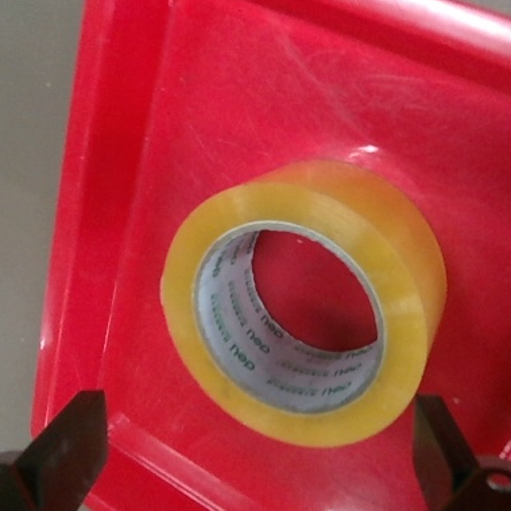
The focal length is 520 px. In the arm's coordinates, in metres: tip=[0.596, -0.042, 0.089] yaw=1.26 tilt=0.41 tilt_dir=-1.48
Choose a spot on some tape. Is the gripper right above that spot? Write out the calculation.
Tape: at (304, 320)
Going straight down, the gripper lands at: (348, 294)
Gap right in the image ≈ -0.023 m
Gap up in the image ≈ -0.018 m
Image right, in the arm's axes = (cos(yaw), sin(yaw)) = (cos(1.26), sin(1.26)) = (0.306, 0.952)
Image up, in the arm's axes = (-sin(yaw), cos(yaw)) = (-0.952, 0.306)
Move = gap right × image right + gap up × image up = -0.023 × (0.306, 0.952) + (-0.018) × (-0.952, 0.306) = (0.010, -0.027) m
New position = tip + move = (0.596, -0.042) + (0.010, -0.027) = (0.606, -0.069) m
Length of the move = √(0.010² + (-0.027)²) = 0.029 m
Lined up (within 0.02 m)? 0.029 ≥ 0.02, so no
